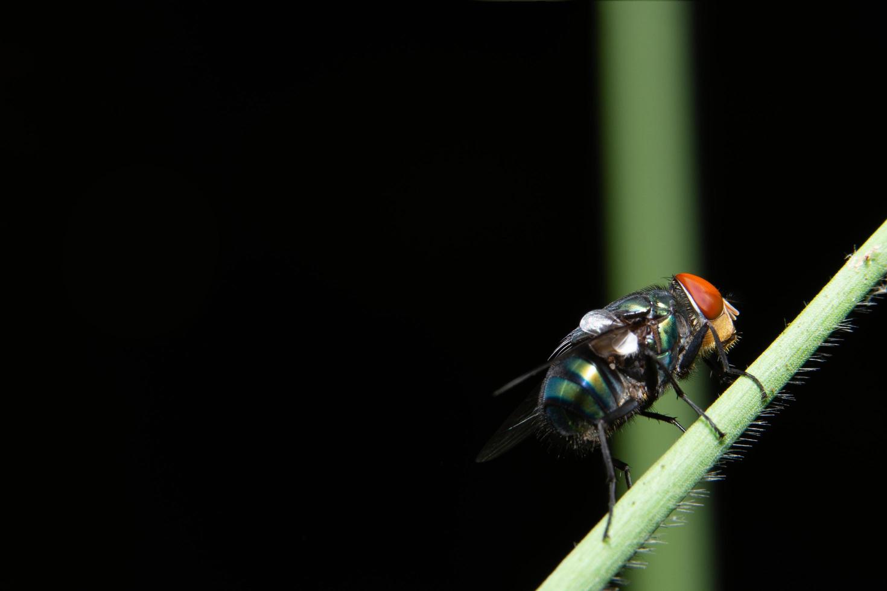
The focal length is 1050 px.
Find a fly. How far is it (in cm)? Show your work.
Position in the image: (624, 368)
Edge pixels: (477, 459), (724, 300)
Size in pixels = √((724 − 477)² + (459 − 300)²) = 294 px
Actual size ≈ 1.1 cm
Distance = focal length × actual size / size in pixels = 1050 × 1.1 / 294 = 3.9 cm
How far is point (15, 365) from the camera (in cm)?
5.0
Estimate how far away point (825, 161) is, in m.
0.05
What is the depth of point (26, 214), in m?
0.05
